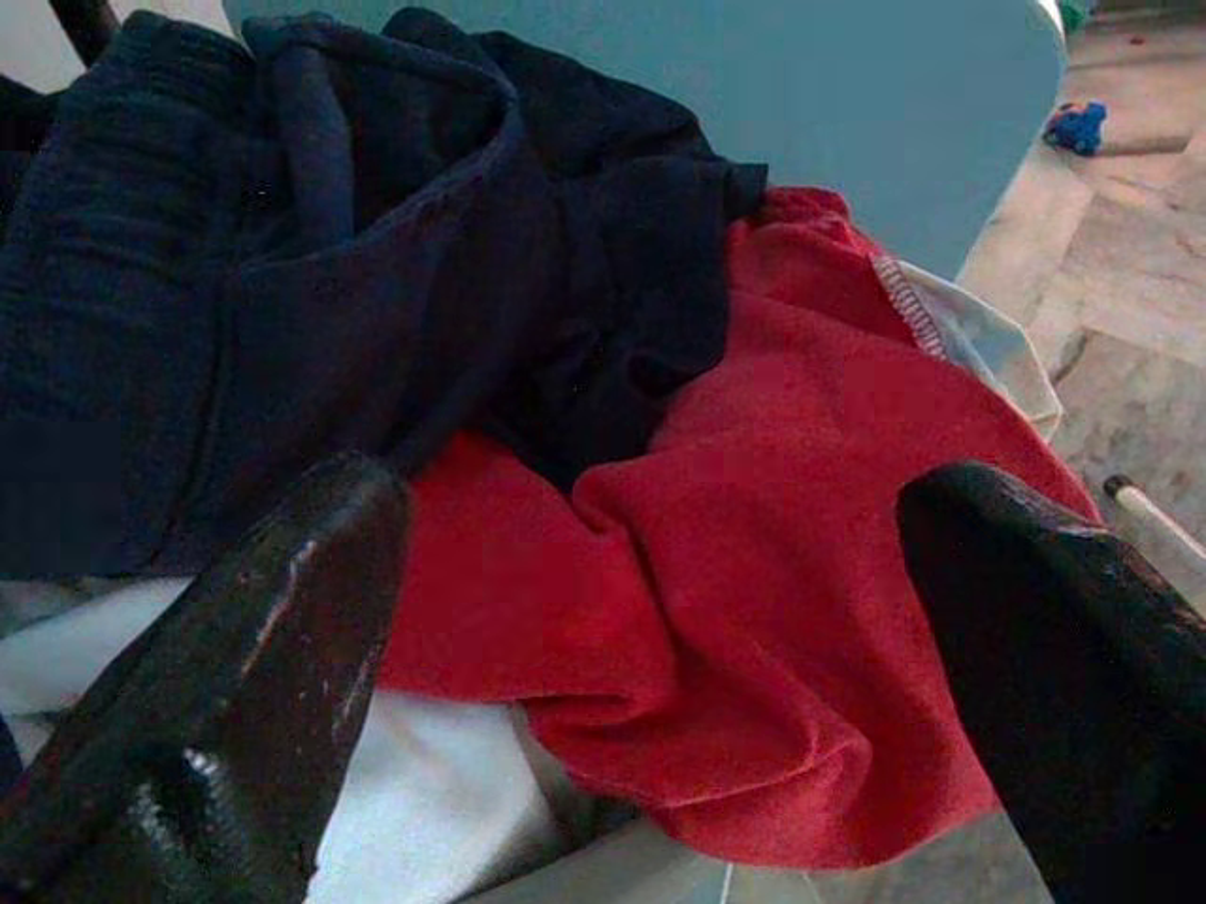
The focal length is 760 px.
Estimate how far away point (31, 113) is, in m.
0.170
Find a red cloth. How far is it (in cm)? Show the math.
Location: (701, 622)
Endpoints: (562, 758), (996, 395)
Size in pixels = sqrt((996 - 562)**2 + (758 - 395)**2) = 566 px
True size ~ 11.6 cm
Depth = focal length * true size / size in pixels = 760 * 11.6 / 566 = 15.6 cm
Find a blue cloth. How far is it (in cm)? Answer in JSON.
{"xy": [311, 245], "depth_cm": 16.0}
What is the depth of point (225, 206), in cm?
16.1
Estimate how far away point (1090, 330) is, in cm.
102.6
